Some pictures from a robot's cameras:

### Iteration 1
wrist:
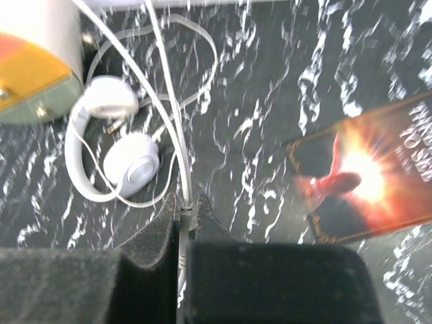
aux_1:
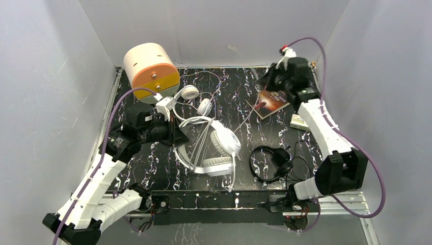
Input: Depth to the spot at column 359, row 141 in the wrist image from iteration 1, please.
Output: The distance between the lens and the spot at column 359, row 141 in the wrist image from iteration 1 is 36.6 cm.
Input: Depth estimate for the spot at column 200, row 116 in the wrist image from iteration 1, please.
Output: The spot at column 200, row 116 in the wrist image from iteration 1 is at a depth of 46.7 cm.

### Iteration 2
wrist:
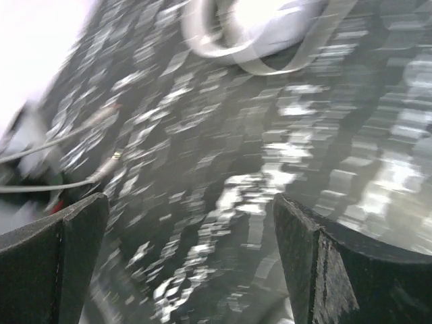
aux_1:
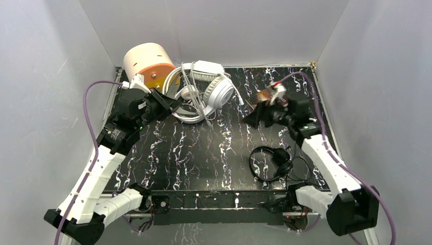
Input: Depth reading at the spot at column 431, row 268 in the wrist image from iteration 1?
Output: The depth of the spot at column 431, row 268 in the wrist image from iteration 1 is 31.9 cm.
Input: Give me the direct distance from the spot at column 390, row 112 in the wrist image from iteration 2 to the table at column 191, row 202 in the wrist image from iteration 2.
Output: Measured in 3D, the distance from the spot at column 390, row 112 in the wrist image from iteration 2 to the table at column 191, row 202 in the wrist image from iteration 2 is 25.8 cm.
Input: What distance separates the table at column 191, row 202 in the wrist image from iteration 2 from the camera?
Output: Looking through the camera, the table at column 191, row 202 in the wrist image from iteration 2 is about 40.4 cm away.
